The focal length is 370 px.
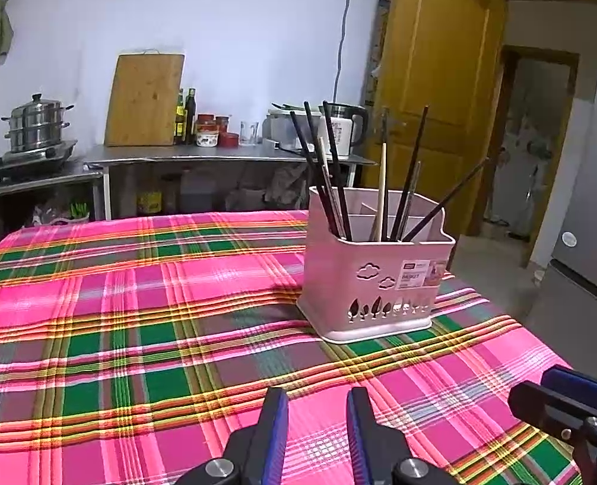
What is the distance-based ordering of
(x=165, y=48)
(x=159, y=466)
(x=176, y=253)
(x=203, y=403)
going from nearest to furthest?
(x=159, y=466)
(x=203, y=403)
(x=176, y=253)
(x=165, y=48)

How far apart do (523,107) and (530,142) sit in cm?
44.6

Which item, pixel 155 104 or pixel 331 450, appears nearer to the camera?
pixel 331 450

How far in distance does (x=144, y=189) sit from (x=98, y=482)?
1515 millimetres

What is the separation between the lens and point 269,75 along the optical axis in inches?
66.86

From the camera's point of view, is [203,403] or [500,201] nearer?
[203,403]

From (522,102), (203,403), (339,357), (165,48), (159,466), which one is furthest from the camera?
(522,102)

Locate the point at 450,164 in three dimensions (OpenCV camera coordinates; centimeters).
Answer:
(84.3, -46.7, 190.9)

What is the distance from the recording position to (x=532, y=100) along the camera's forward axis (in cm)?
297.3

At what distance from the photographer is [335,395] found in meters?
0.289

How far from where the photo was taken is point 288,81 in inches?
68.95

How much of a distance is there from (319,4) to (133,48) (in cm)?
94.4

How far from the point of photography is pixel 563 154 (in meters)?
2.383

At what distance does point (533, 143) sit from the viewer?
336.2 centimetres

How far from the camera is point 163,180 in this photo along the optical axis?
1.571 meters

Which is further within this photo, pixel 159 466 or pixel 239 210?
pixel 239 210

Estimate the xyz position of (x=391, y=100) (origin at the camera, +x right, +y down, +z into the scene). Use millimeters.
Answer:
(422, -687, 1600)

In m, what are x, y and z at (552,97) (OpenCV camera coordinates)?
(2.377, -1.532, 2.712)

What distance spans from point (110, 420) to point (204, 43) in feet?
5.634

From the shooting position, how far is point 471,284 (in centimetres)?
228.3

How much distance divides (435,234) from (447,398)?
0.630 feet

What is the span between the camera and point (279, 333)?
36.5 cm

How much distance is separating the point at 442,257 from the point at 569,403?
0.275 metres
